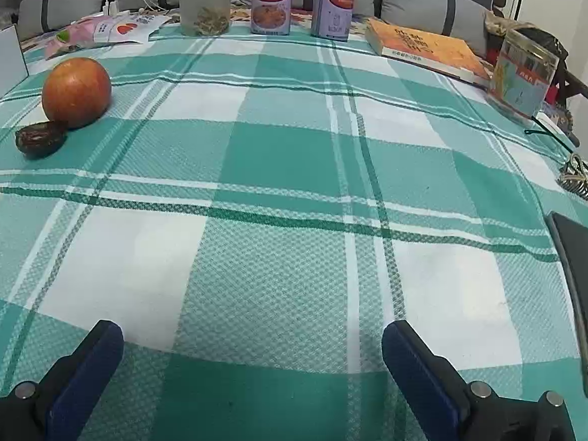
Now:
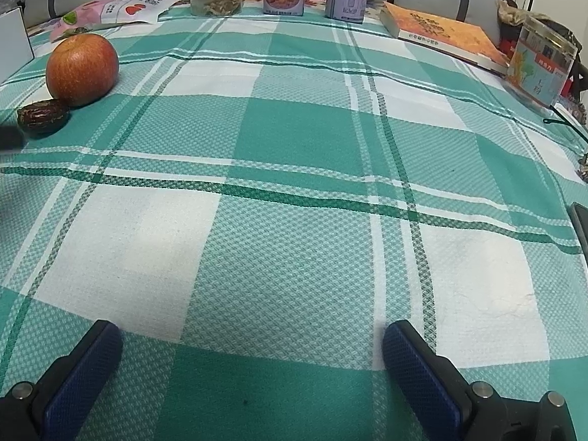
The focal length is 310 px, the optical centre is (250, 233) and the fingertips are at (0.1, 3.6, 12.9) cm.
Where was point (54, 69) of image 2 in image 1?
[51, 93]
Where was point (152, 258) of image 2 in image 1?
[146, 276]
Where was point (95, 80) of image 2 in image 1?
[89, 103]
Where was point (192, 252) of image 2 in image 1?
[181, 270]
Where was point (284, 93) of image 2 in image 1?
[267, 117]
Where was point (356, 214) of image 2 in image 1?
[332, 234]
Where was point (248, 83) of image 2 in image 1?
[234, 106]
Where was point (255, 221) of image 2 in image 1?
[239, 241]
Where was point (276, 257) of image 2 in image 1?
[257, 274]
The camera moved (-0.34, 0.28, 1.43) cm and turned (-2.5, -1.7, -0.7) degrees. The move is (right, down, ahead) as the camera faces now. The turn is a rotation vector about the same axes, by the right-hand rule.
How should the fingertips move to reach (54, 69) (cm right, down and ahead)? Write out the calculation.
Match in image 1: (51, 93)
Lens distortion: too large to triangulate
Depth ≈ 18.9 cm
Right of the camera ≈ -16.0 cm
Down from the camera ≈ -13.3 cm
From the fingertips = (right, down, depth) − fingertips = (-16.0, -13.3, 18.9) − (0.1, 3.6, 12.9) = (-16.1, -16.9, 6.0) cm
Is that point where the fingertips would close? no
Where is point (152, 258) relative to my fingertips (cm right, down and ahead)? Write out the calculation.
Match in image 1: (146, 276)
Lens distortion: small
With the camera's turn undone = (146, 276) rotated by (2.5, 1.7, 0.7) degrees = (156, 261)
Disparity in x = 156 − 152 = 4 px, too small to triangulate
Depth ≈ 13.0 cm
Right of the camera ≈ -4.3 cm
Down from the camera ≈ 1.1 cm
From the fingertips = (right, down, depth) − fingertips = (-4.3, 1.1, 13.0) − (0.1, 3.6, 12.9) = (-4.4, -2.5, 0.1) cm
Is that point where the fingertips would close? no
